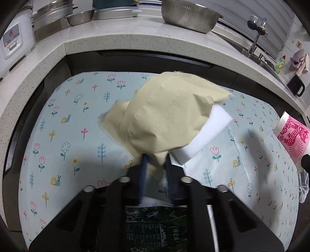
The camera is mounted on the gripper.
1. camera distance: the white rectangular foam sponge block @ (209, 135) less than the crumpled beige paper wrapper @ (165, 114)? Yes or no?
no
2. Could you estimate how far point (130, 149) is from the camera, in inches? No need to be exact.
roughly 5 in
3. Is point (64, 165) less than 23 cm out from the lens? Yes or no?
yes
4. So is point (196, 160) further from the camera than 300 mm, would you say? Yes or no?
no
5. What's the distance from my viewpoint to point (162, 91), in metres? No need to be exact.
roughly 0.10 m
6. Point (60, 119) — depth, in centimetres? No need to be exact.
roughly 15 cm
